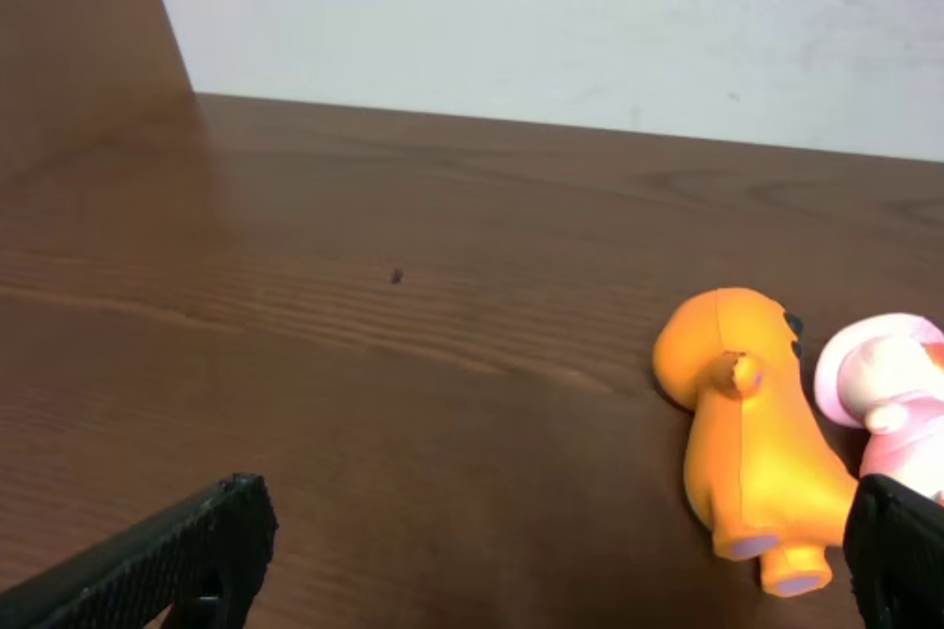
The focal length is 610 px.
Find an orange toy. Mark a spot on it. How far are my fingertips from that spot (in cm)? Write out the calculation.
Where the fingertips would meet: pixel (544, 508), depth ≈ 9.5 cm
Orange toy: pixel (772, 487), depth ≈ 22.3 cm
Ahead = object depth − fingertip depth = 22.3 − 9.5 = 12.8 cm
Right of the fingertips ≈ 8.3 cm
Down from the fingertips ≈ 3.8 cm
Total distance = √(ahead² + right² + down²) = √(12.8² + 8.3² + 3.8²) = 15.7 cm
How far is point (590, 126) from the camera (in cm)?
61.0
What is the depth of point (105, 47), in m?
0.573
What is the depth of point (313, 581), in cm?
24.2
